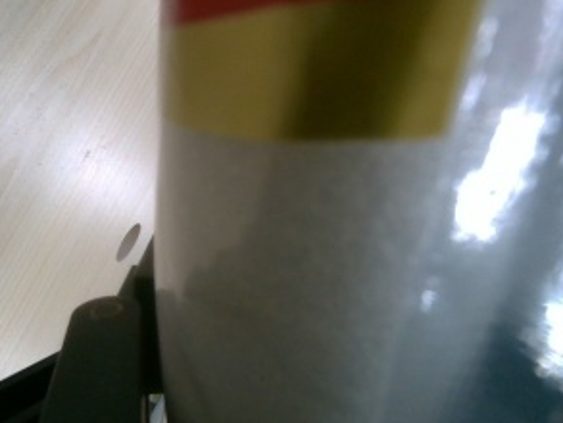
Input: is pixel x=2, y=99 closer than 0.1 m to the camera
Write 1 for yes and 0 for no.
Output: 0
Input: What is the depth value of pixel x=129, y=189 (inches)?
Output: About 16.1 in
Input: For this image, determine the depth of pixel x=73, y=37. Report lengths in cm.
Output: About 22.4 cm
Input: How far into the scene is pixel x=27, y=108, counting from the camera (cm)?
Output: About 21.1 cm
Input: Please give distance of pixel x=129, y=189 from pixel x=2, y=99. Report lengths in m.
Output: About 0.223 m
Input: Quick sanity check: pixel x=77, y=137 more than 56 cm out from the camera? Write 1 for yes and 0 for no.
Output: 0
